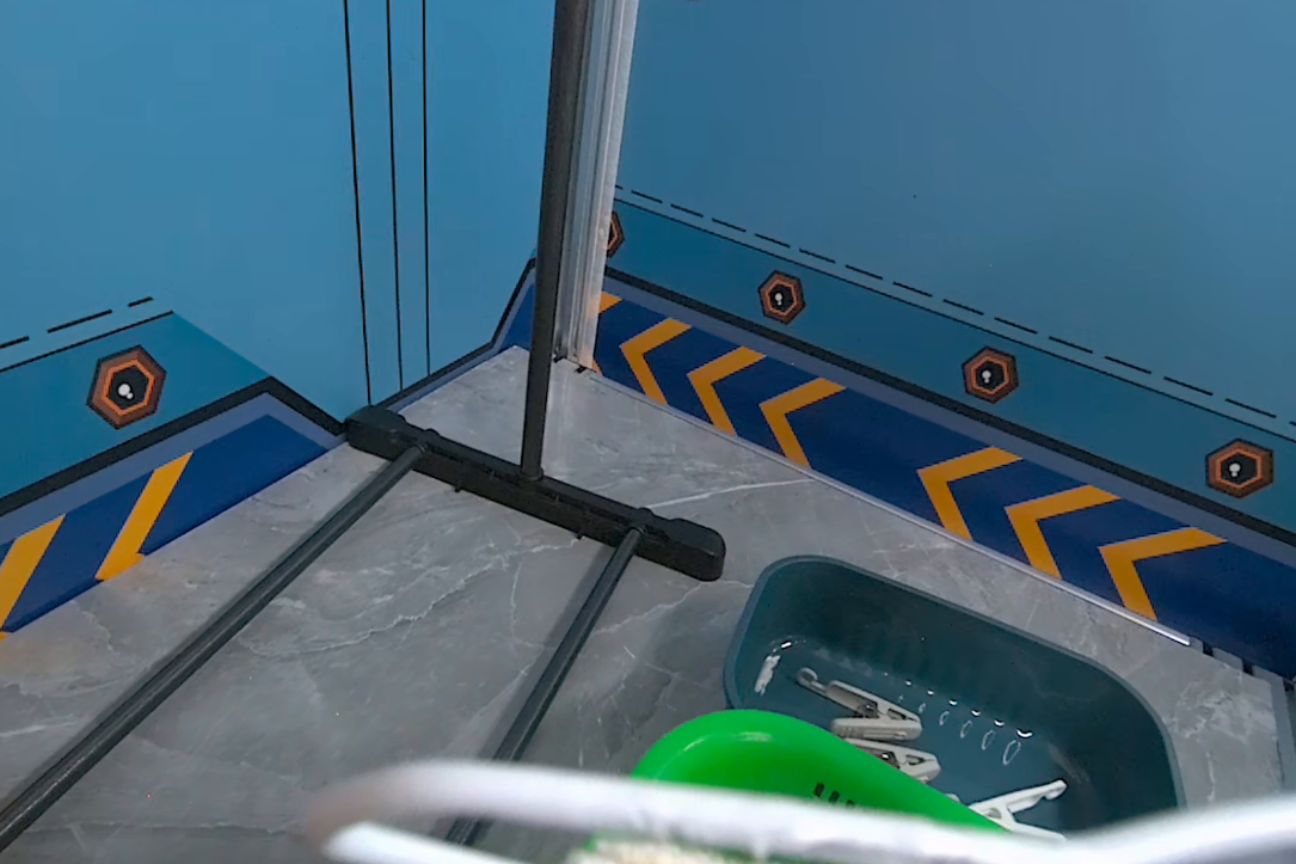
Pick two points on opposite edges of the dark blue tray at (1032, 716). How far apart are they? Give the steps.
True span ≈ 8.8 cm
Edge pixels: (940, 759), (995, 623)
Span in pixels = √((995 - 940)² + (759 - 623)²) = 147 px
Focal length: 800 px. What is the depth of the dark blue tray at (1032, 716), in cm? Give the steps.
Distance from the camera = focal length × true span / span in pixels = 800 × 8.8 / 147 = 47.9 cm
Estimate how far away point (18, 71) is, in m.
0.368
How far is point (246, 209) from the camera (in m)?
0.502
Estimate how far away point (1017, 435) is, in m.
0.713
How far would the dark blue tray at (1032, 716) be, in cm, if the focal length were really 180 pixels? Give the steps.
Distance from the camera = focal length × true span / span in pixels = 180 × 8.8 / 147 = 10.8 cm
